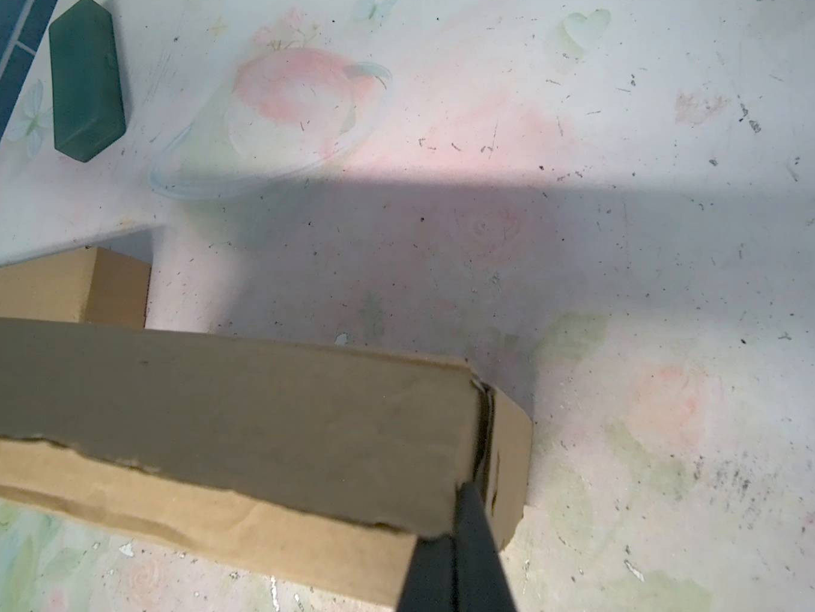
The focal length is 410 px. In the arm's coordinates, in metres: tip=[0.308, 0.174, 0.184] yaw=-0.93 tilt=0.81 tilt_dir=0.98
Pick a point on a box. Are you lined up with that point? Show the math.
Box: at (81, 284)
Going straight down, the gripper lands at: (537, 438)
Offset right in the image ≈ -0.359 m
Offset up in the image ≈ 0.109 m
Image right, in the arm's axes = (cos(yaw), sin(yaw)) = (cos(-0.93), sin(-0.93)) = (0.598, -0.802)
Image up, in the arm's axes = (-sin(yaw), cos(yaw)) = (0.802, 0.598)
Move = offset right * image right + offset up * image up = -0.359 * (0.598, -0.802) + 0.109 * (0.802, 0.598) = (-0.127, 0.353) m
New position = tip + move = (0.308, 0.174) + (-0.127, 0.353) = (0.181, 0.527) m
Distance to move = sqrt((-0.127)^2 + 0.353^2) = 0.375 m
Lined up (within 0.02 m)? 0.375 >= 0.02, so no
